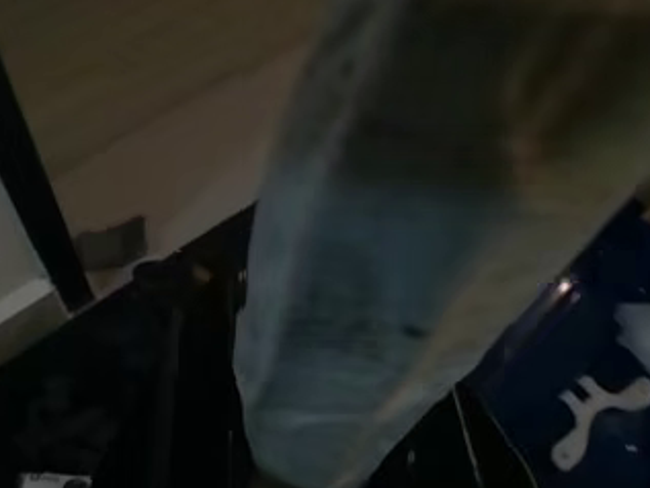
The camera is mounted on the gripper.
- How far is pixel x=33, y=322 from where the picture was taken?
(A) 52.0 centimetres
(B) 34.5 centimetres
- A
- In the actual world, pixel x=42, y=177 is how far from the pale blurred shaft at x=489, y=74?
(A) 100.5 centimetres
(B) 64.1 centimetres
(C) 157.5 centimetres
(D) 40.9 centimetres
- D
- Camera-wise, pixel x=468, y=415 or the pale blurred shaft at x=489, y=74, which is closer?
(A) the pale blurred shaft at x=489, y=74
(B) pixel x=468, y=415
- A
- Which is the more faraway one, pixel x=191, y=310 or pixel x=42, y=177?
(A) pixel x=191, y=310
(B) pixel x=42, y=177
- B
- From this vantage point, how far off is pixel x=58, y=400?
(A) 102.7 centimetres
(B) 49.9 centimetres
- B
- Pixel x=158, y=437 and pixel x=44, y=417: which one is nearer to the camera?
(A) pixel x=158, y=437
(B) pixel x=44, y=417
- A
